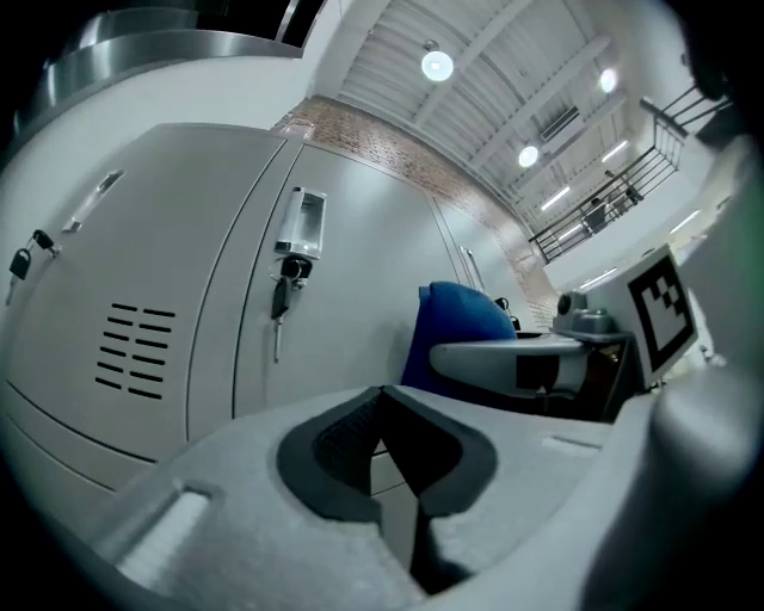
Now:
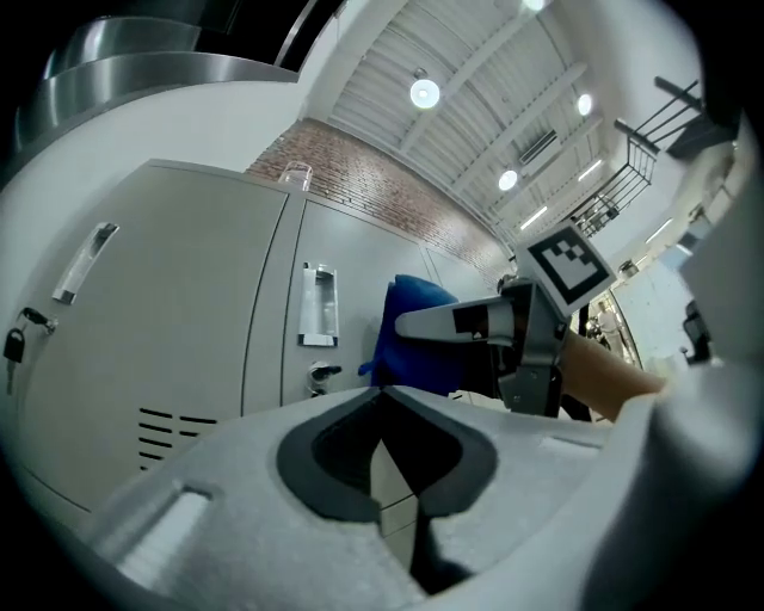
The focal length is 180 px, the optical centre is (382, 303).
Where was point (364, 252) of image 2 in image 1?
[361, 189]
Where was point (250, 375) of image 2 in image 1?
[217, 277]
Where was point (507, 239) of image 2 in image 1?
[528, 219]
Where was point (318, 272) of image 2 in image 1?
[306, 195]
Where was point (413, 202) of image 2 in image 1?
[428, 174]
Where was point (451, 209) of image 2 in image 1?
[469, 184]
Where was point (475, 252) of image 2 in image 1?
[493, 228]
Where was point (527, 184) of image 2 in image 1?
[548, 162]
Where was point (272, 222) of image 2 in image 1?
[267, 159]
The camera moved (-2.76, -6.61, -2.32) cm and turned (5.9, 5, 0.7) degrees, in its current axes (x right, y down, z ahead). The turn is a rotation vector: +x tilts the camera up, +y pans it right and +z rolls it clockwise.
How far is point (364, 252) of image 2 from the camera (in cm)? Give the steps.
Same point in image 1: (361, 189)
Lens distortion: too large to triangulate
Depth by eye ≈ 28.6 cm
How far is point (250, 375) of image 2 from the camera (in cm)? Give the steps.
Same point in image 1: (217, 277)
Lens distortion: too large to triangulate
Depth by eye ≈ 12.2 cm
